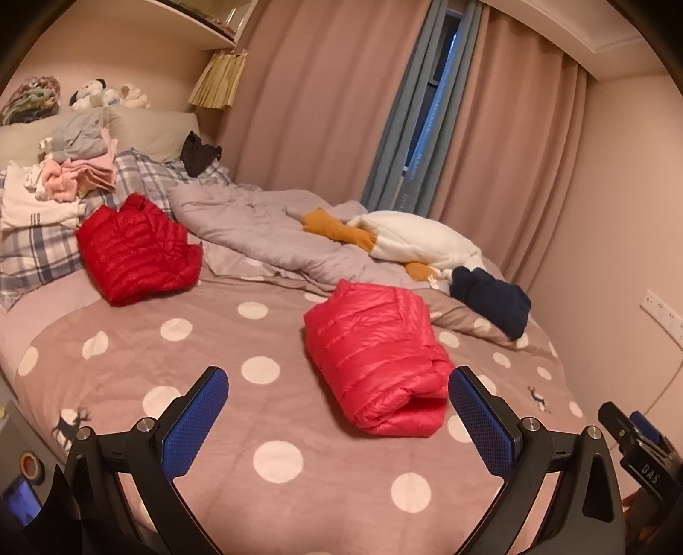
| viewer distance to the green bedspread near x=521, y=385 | Not found. |
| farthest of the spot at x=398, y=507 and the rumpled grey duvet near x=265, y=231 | The rumpled grey duvet near x=265, y=231. |
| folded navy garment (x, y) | x=491, y=299 |
